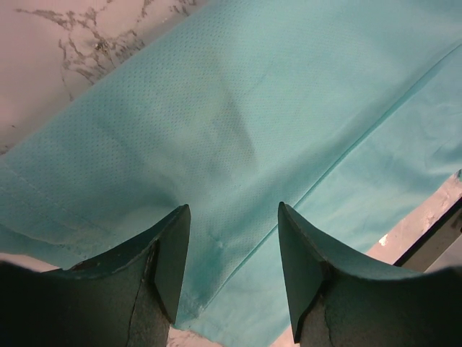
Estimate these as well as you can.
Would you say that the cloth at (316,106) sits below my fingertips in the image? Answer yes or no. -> No
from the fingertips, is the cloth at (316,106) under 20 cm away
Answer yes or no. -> Yes
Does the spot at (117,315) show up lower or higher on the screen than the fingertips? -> Lower
